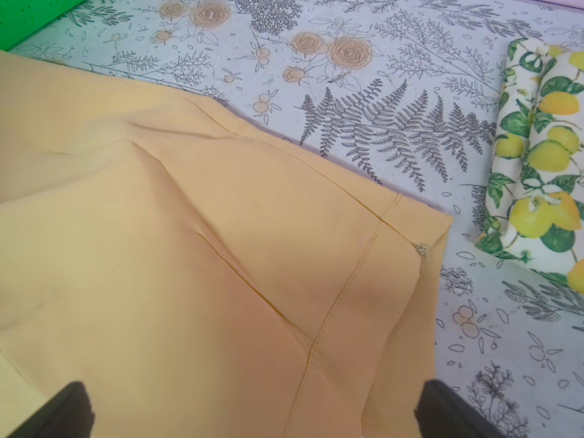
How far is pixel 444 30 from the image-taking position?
335 millimetres

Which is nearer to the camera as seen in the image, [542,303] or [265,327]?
[265,327]

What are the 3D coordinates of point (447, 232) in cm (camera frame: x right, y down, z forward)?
(10.6, 0.8, 25.1)

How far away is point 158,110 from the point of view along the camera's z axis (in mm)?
279

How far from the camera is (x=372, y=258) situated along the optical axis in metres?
0.234

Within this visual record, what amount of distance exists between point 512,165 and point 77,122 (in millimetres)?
335

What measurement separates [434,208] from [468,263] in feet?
0.133

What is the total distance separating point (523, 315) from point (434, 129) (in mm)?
139

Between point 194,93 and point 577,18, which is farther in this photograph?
point 577,18

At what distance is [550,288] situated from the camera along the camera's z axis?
0.793 feet

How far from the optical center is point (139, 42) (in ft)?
1.058

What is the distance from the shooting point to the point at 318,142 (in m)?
0.281

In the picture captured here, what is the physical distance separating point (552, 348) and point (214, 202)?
0.745 feet

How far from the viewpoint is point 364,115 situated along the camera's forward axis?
293 millimetres

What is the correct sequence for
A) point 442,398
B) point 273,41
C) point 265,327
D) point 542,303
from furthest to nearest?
1. point 273,41
2. point 542,303
3. point 265,327
4. point 442,398

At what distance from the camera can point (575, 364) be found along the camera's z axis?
22.4cm

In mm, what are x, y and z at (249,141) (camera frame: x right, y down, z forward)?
(-34, -57, 266)

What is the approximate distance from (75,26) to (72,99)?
113 mm

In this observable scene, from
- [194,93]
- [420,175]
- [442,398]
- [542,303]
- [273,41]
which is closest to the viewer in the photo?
[442,398]

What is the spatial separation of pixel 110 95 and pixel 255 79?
12.8cm

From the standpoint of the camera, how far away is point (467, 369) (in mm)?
220

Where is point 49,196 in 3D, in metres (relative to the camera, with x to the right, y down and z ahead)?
(-0.160, -0.014, 0.208)

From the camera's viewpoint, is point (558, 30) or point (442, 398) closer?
point (442, 398)
